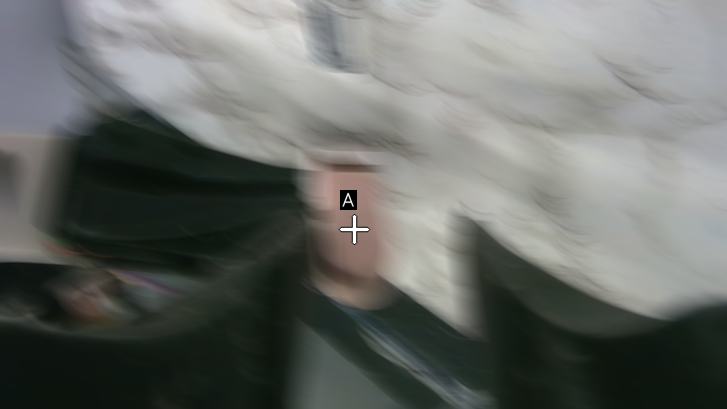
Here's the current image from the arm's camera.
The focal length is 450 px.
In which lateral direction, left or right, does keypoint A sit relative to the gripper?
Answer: Left.
